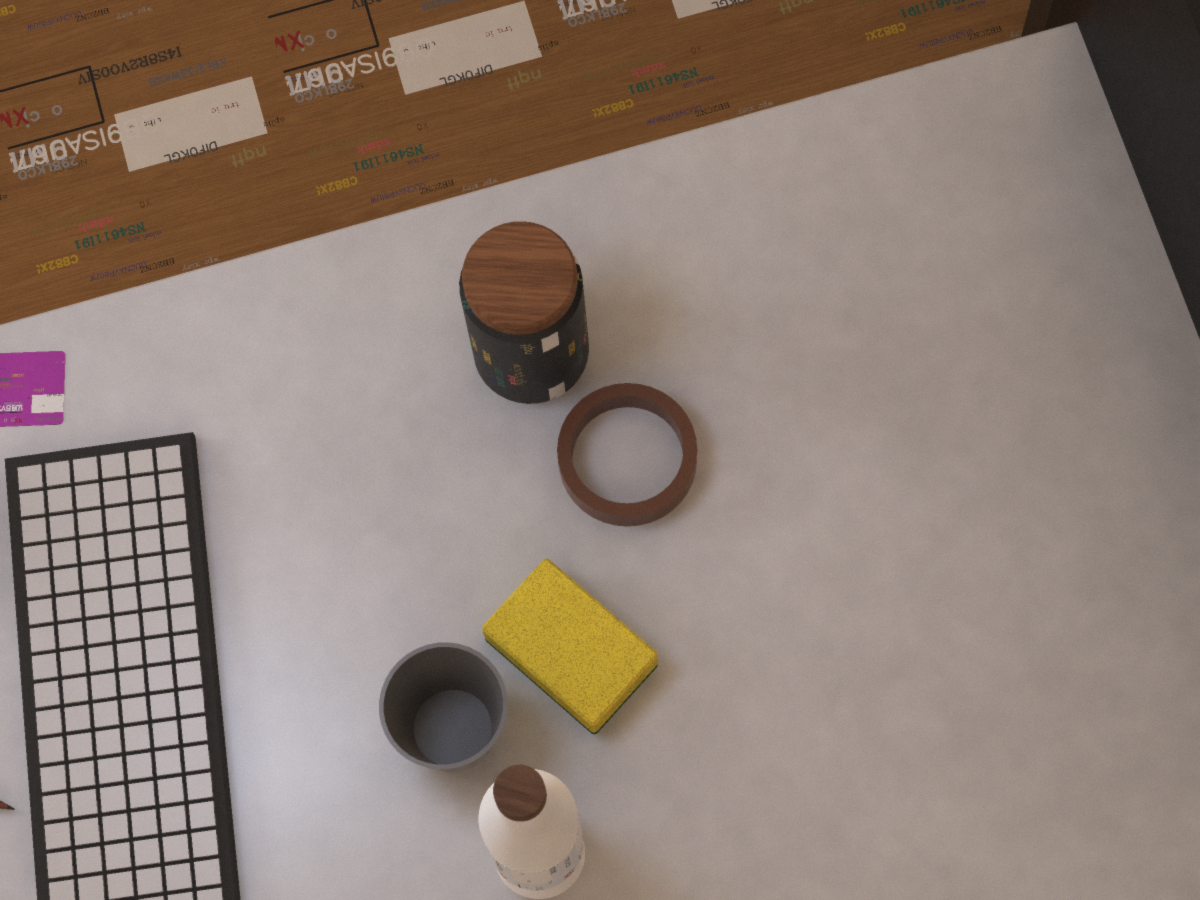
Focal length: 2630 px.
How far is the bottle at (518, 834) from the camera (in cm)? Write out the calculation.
Actual size ≈ 5.8 cm
Edge pixels: (486, 846), (578, 815)
Size in pixels = sqrt((578 - 486)^2 + (846 - 815)^2) = 97 px
Distance from the camera = focal length * actual size / size in pixels = 2630 * 5.8 / 97 = 157.3 cm
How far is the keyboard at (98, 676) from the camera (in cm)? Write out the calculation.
Actual size ≈ 13.1 cm
Edge pixels: (21, 684), (217, 665)
Size in pixels = sqrt((217 - 21)^2 + (684 - 665)^2) = 197 px
Distance from the camera = focal length * actual size / size in pixels = 2630 * 13.1 / 197 = 174.9 cm
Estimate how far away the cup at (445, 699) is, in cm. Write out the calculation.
Actual size ≈ 8.6 cm
Edge pixels: (415, 762), (471, 648)
Size in pixels = sqrt((471 - 415)^2 + (762 - 648)^2) = 127 px
Distance from the camera = focal length * actual size / size in pixels = 2630 * 8.6 / 127 = 178.1 cm
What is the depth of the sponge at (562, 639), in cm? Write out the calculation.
Actual size ≈ 10.4 cm
Edge pixels: (511, 594), (629, 697)
Size in pixels = sqrt((629 - 511)^2 + (697 - 594)^2) = 157 px
Distance from the camera = focal length * actual size / size in pixels = 2630 * 10.4 / 157 = 174.2 cm
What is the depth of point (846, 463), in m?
1.793
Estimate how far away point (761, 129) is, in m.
1.869
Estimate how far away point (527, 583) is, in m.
1.740
